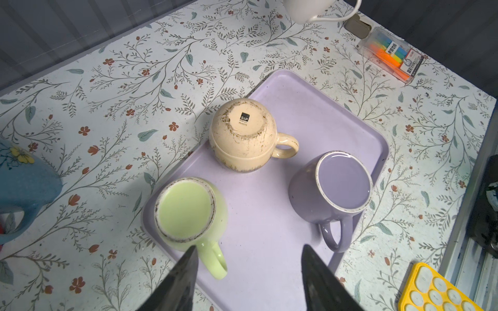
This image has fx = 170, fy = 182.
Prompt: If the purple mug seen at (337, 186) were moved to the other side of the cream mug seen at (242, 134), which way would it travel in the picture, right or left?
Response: left

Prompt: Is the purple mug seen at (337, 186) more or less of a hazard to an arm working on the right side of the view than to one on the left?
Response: more

